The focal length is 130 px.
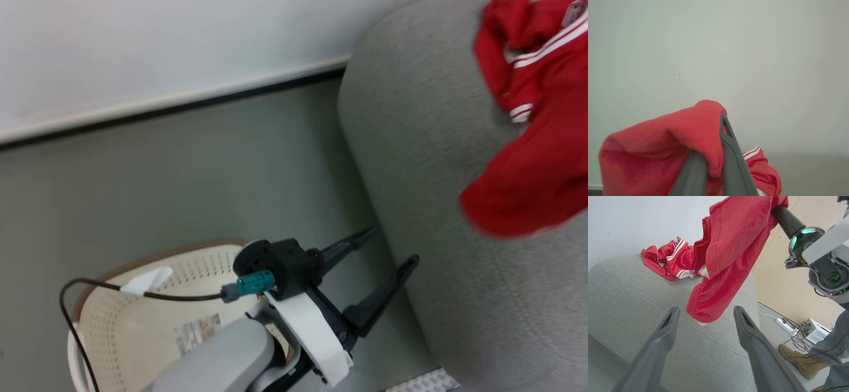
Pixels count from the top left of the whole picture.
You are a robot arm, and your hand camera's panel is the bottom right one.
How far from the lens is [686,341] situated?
30.0 cm

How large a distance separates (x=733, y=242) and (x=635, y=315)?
0.279 meters

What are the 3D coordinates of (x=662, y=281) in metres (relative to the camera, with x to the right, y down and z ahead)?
(-0.157, -0.037, 0.357)

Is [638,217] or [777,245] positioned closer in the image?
[638,217]

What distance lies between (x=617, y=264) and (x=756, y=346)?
1.370ft

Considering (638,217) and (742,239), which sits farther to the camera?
(638,217)

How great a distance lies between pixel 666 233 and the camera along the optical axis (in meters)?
0.753

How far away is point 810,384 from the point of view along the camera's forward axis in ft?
2.845

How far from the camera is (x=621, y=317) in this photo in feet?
0.998

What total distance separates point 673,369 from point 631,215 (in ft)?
1.876

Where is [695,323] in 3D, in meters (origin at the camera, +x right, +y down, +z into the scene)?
(-0.055, 0.072, 0.314)

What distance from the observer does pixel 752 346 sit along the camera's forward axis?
73mm

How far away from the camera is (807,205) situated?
4.288 feet

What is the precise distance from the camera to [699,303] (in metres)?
0.237

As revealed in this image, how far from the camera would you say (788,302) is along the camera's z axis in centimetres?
160.8

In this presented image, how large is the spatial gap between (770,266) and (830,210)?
0.684m

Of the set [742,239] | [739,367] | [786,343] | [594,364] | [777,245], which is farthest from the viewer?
[777,245]
